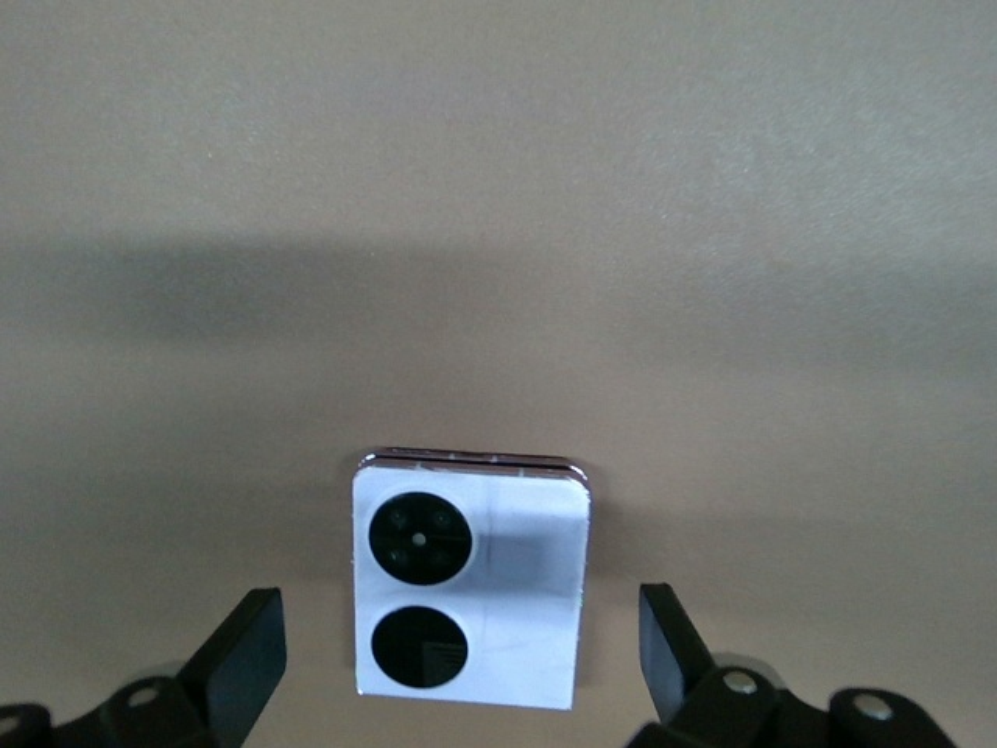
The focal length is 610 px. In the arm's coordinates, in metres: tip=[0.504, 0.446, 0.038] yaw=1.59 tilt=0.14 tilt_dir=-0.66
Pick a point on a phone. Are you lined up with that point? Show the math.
Phone: pixel (469, 580)
Where the gripper would land: (471, 558)
Gap right in the image ≈ -0.001 m
Gap up in the image ≈ -0.008 m
Image right, in the arm's axes = (cos(yaw), sin(yaw)) = (cos(1.59), sin(1.59)) = (-0.019, 1.000)
Image up, in the arm's axes = (-sin(yaw), cos(yaw)) = (-1.000, -0.019)
Move = gap right × image right + gap up × image up = -0.001 × (-0.019, 1.000) + (-0.008) × (-1.000, -0.019) = (0.008, -0.001) m
Goal = tip + move = (0.504, 0.446) + (0.008, -0.001) = (0.512, 0.445) m
Distance to move = √(0.008² + (-0.001)²) = 0.008 m
Lined up (within 0.02 m)? 0.008 < 0.02, so yes
